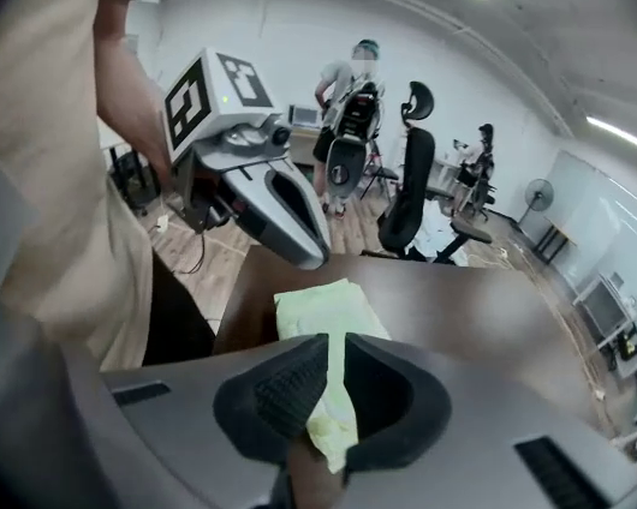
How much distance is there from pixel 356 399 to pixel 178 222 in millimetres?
2119

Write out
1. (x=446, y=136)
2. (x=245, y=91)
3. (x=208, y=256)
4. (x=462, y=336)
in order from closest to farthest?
(x=245, y=91)
(x=462, y=336)
(x=208, y=256)
(x=446, y=136)

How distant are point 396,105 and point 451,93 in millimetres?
1024

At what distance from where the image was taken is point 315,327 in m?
0.19

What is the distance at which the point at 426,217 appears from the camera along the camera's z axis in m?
1.02

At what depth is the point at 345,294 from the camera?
0.719 feet

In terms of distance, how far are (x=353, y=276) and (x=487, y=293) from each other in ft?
1.06

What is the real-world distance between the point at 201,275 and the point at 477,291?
4.941 ft

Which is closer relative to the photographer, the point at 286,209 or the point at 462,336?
the point at 286,209

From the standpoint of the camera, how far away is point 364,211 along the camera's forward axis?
7.004 ft

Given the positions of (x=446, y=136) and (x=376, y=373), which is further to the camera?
(x=446, y=136)

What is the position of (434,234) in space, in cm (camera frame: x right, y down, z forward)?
(70.8, -11.7, 97.5)

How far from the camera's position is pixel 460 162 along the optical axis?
2.57 meters

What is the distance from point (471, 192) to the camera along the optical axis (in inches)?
97.95

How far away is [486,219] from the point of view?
2803 mm

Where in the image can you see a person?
(351, 78)

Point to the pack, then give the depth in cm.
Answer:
[316,300], 21.3 cm

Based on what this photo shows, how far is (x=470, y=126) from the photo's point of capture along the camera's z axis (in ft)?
6.93

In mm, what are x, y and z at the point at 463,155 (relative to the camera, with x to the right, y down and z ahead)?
(2684, -1848, 2495)
